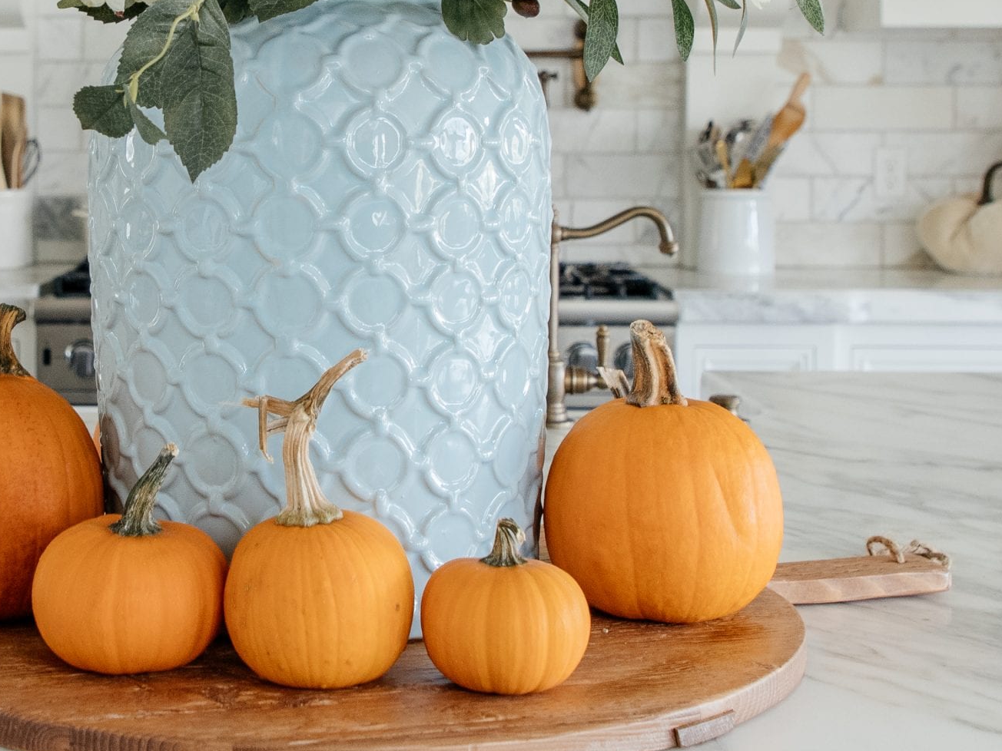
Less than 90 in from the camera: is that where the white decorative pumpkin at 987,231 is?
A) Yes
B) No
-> B)
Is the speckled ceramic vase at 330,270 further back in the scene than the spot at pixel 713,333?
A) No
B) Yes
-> A)
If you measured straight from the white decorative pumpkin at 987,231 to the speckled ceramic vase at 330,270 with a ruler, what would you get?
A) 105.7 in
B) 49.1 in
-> A)
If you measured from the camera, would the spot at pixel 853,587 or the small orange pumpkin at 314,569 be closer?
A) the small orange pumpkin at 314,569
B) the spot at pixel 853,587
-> A)
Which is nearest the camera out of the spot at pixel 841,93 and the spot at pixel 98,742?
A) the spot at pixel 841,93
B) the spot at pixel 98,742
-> B)
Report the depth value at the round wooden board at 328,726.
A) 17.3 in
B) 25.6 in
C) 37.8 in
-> C)
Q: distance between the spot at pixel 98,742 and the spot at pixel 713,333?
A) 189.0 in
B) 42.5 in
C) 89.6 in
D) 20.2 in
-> C)
